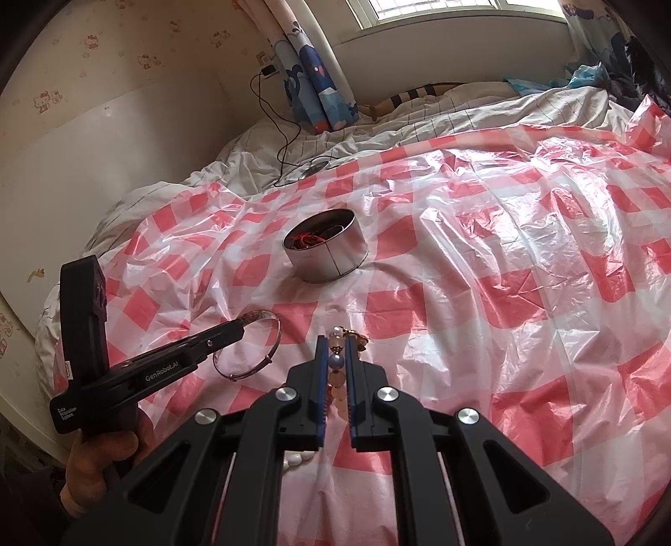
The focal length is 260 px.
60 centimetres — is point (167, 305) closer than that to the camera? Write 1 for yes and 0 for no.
1
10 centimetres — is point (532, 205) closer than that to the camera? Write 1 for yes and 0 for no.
0
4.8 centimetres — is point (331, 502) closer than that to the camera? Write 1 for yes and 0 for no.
0
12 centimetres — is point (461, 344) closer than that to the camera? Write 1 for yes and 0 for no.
0
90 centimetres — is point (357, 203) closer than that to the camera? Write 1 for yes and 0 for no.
1
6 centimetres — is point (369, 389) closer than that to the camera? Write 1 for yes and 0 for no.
0
